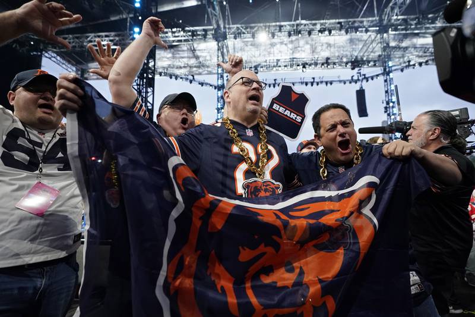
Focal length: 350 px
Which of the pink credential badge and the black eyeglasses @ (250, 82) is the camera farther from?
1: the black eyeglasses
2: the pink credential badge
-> 1: the black eyeglasses
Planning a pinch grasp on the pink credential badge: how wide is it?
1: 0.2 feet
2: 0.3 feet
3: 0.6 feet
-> 2: 0.3 feet
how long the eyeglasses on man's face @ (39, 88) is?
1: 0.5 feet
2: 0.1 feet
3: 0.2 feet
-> 1: 0.5 feet
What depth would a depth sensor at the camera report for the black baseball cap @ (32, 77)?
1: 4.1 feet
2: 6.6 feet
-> 1: 4.1 feet
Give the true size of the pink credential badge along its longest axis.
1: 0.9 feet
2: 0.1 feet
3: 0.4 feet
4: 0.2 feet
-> 3: 0.4 feet
